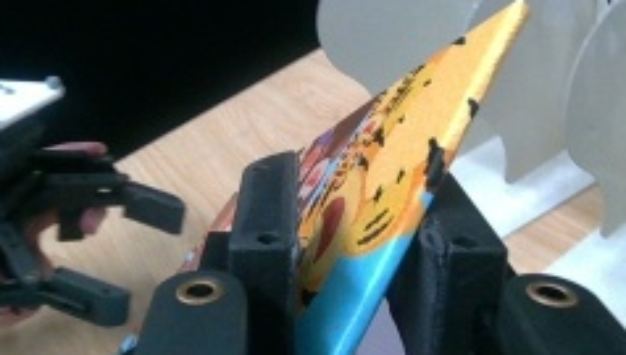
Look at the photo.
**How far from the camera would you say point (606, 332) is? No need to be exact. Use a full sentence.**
The image puts point (606, 332) at a depth of 66 mm.

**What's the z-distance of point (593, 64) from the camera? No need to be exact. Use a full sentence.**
Point (593, 64) appears at a camera distance of 250 mm.

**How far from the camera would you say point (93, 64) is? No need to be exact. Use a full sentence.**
Point (93, 64) has a depth from the camera of 1007 mm.

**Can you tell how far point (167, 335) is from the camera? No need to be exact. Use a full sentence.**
Point (167, 335) lies at roughly 62 mm from the camera.

